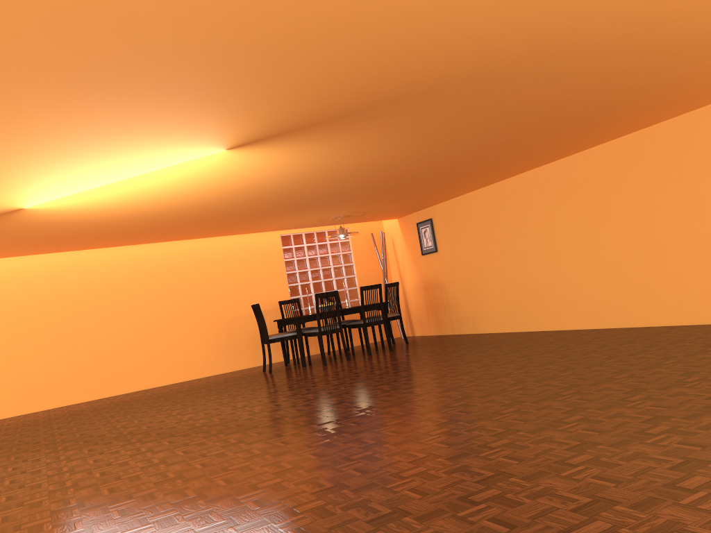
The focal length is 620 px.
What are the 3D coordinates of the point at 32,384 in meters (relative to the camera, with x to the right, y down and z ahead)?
(-3.63, 1.33, 6.94)

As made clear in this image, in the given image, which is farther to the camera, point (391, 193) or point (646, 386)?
point (391, 193)

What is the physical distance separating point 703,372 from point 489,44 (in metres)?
2.01

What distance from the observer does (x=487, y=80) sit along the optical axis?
3305 millimetres

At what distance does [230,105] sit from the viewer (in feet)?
9.99

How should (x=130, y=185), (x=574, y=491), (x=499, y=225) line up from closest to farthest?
(x=574, y=491) → (x=130, y=185) → (x=499, y=225)

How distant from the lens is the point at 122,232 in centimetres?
624

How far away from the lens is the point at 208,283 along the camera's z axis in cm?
798

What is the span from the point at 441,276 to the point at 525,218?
5.80 ft

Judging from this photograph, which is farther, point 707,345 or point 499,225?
point 499,225

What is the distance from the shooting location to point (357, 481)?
7.51 ft

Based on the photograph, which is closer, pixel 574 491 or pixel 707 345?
pixel 574 491

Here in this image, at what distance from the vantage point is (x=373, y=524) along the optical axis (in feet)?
6.03

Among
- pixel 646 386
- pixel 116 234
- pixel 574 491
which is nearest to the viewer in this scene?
pixel 574 491

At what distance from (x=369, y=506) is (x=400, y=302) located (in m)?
7.15

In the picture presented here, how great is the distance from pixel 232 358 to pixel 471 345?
10.7 ft

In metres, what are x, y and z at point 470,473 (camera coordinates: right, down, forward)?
(0.40, 0.73, 2.17)

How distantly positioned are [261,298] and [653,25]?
20.4 feet

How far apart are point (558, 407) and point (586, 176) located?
355 cm

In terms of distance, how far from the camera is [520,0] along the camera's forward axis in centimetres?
240

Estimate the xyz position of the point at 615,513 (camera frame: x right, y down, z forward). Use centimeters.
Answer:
(69, 65, 163)

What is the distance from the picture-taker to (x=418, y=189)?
260 inches

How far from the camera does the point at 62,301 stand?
717cm
